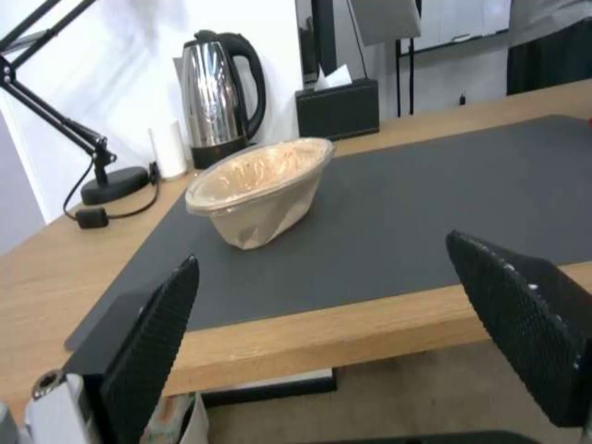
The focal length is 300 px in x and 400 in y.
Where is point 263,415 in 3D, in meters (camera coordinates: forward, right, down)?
(1.222, -0.135, 0.587)

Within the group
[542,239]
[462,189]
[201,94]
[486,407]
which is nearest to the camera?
[542,239]

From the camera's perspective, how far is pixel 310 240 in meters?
0.36

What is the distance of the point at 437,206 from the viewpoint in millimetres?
371

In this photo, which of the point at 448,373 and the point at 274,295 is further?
the point at 448,373

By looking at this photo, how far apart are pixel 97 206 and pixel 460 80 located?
296.8 cm

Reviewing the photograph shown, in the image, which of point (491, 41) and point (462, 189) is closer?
point (462, 189)

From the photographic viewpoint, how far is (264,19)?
0.77 metres

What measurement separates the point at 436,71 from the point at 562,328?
121.20 inches

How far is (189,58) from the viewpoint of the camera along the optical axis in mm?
679

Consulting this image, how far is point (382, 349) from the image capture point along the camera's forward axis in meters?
0.22

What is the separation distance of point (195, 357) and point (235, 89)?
0.59m

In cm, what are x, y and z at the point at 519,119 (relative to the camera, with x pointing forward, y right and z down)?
(63.4, 47.9, -16.8)

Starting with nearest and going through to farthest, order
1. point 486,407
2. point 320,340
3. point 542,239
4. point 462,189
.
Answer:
1. point 320,340
2. point 542,239
3. point 462,189
4. point 486,407

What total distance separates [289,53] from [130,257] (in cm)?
57.8

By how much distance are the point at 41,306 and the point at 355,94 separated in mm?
653

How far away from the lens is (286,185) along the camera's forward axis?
322mm

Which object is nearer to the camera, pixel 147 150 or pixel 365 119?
pixel 365 119

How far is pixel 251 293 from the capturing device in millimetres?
293

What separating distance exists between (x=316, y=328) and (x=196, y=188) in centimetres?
20.7

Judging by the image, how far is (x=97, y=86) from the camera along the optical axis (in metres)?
0.82

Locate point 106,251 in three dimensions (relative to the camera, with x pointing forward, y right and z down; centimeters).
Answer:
(45.0, -28.8, 3.0)

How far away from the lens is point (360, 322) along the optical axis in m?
0.23
